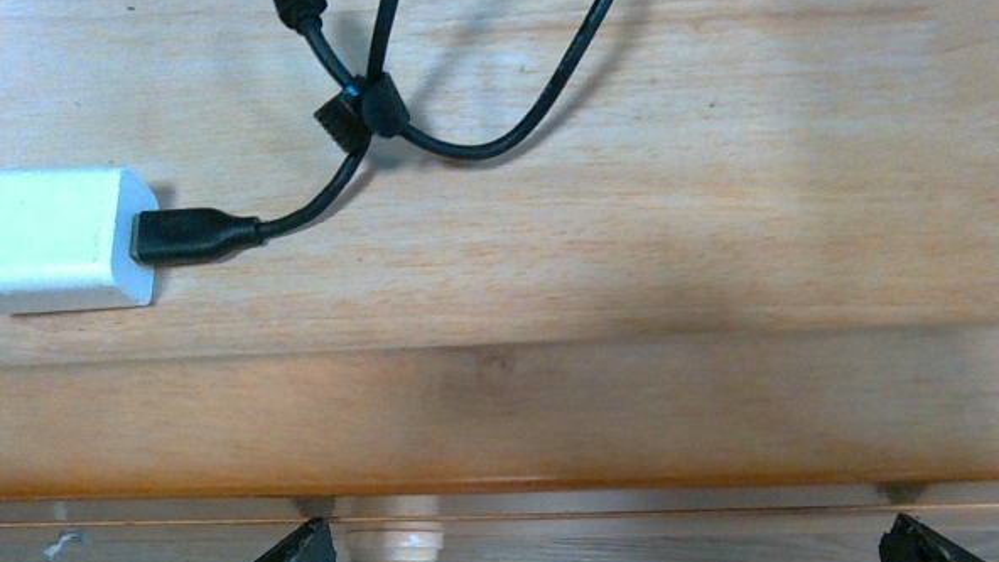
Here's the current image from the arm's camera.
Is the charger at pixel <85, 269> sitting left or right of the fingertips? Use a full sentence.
The lateral correction needed for the charger at pixel <85, 269> is to the left.
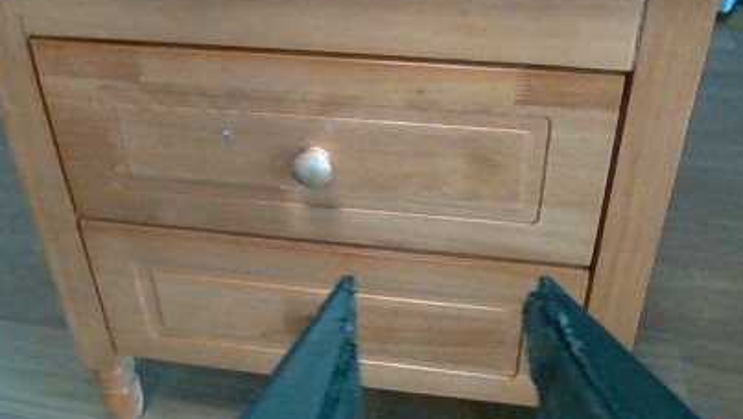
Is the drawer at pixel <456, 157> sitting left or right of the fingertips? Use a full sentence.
The lateral correction needed for the drawer at pixel <456, 157> is to the right.
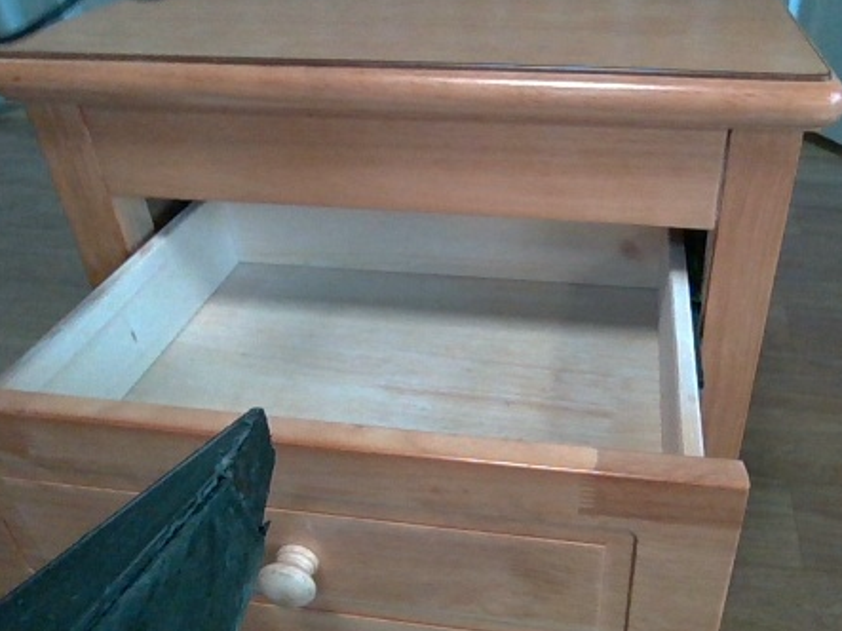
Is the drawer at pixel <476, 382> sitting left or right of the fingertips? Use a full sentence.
The lateral correction needed for the drawer at pixel <476, 382> is to the left.
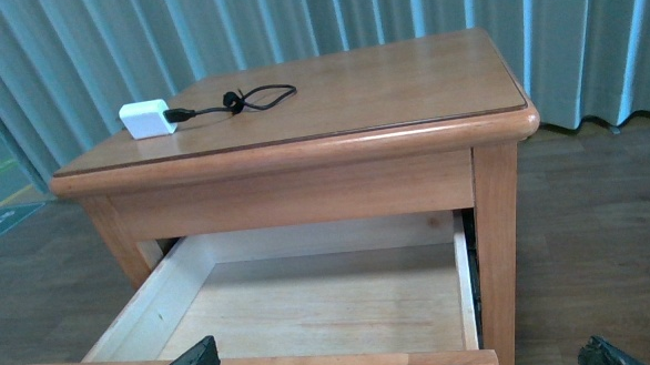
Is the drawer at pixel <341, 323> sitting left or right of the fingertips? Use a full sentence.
The lateral correction needed for the drawer at pixel <341, 323> is to the left.
